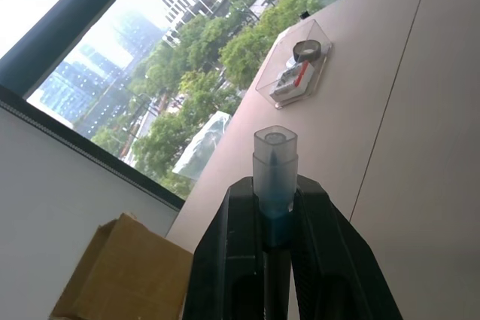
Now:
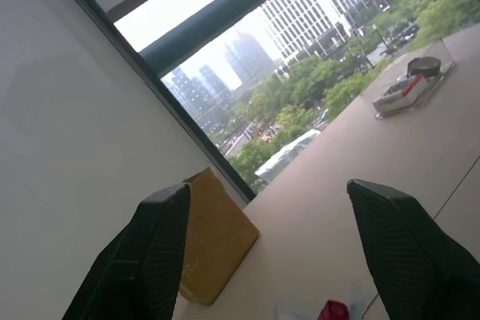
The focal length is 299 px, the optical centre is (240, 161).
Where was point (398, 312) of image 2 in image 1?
on the gripper
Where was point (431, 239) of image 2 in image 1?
on the gripper
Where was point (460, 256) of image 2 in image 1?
on the gripper
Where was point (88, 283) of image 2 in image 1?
on the gripper
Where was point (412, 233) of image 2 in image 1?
on the gripper
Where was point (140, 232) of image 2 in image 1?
on the gripper
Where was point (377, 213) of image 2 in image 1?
on the gripper
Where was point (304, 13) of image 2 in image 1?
out of view
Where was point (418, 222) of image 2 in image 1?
on the gripper
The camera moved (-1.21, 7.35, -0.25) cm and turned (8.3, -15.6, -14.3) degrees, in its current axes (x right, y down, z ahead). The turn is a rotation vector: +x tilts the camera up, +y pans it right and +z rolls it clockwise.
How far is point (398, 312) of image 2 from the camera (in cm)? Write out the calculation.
In image 1: it moves with the camera, so can't triangulate
Depth by eye ≈ 7.4 cm
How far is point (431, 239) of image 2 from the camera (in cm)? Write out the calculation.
In image 1: it moves with the camera, so can't triangulate
Depth by eye ≈ 6.5 cm
